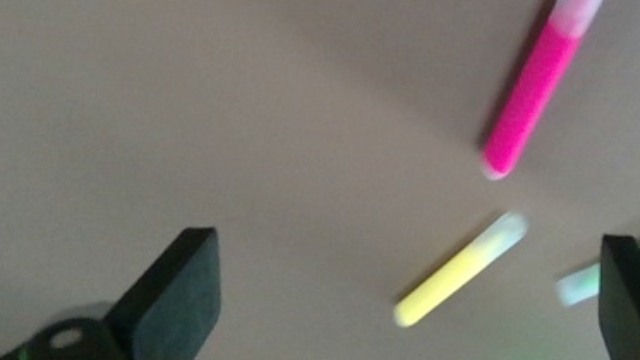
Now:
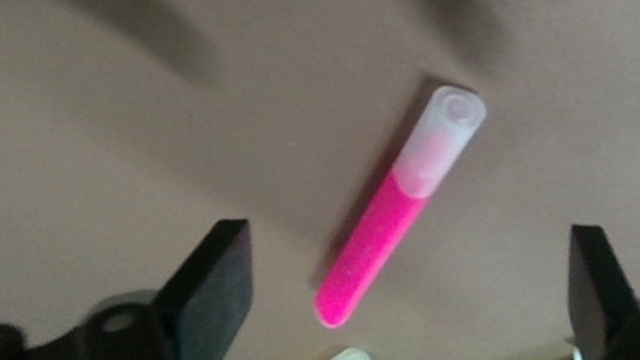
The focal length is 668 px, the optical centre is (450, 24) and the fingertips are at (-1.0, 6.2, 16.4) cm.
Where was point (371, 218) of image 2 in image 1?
[534, 63]
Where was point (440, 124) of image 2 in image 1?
out of view
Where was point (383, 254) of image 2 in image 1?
[544, 97]
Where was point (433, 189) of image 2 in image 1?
[585, 28]
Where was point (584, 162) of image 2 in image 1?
out of view
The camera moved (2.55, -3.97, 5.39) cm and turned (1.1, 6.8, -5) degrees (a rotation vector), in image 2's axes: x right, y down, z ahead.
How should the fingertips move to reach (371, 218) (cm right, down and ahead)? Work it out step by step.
In image 1: (534, 63)
Lens distortion: small
With the camera's turn undone = (534, 63) rotated by (-1.1, -6.8, 5) degrees = (450, 79)
Disparity in y = 79 − 218 = -139 px
Pixels from centre = 79 − 24 = 55 px
Depth = (focal length × move down − pixels from centre × move ahead) ÷ disparity = (668 × (-3.97) − 55 × 5.39) ÷ (-139) = (-2651.96 − 296.45) ÷ (-139) = -2948.41 ÷ (-139) = 21.2 cm
Right of the camera = (x − centre x) × depth ÷ focal length = (371 − 450) × 21.2 ÷ 668 = -2.5 cm
Down from the camera = (y − centre y) × depth ÷ focal length = (218 − 24) × 21.2 ÷ 668 = 6.2 cm
Offset = (right, down, depth) − fingertips = (-2.5, 6.2, 21.2) − (-1.0, 6.2, 16.4) = (-1.5, 0.0, 4.8) cm
Between the fingers? no
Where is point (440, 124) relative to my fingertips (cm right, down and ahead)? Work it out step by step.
In image 1: out of view, so can't triangulate
Estimated depth ≈ 18.1 cm
Right of the camera = (x − centre x) × depth ÷ focal length = (440 − 450) × 18.1 ÷ 668 = -0.3 cm
Down from the camera = (y − centre y) × depth ÷ focal length = (124 − 24) × 18.1 ÷ 668 = 2.7 cm
Offset = (right, down, depth) − fingertips = (-0.3, 2.7, 18.1) − (-1.0, 6.2, 16.4) = (0.7, -3.5, 1.7) cm
Between the fingers? no
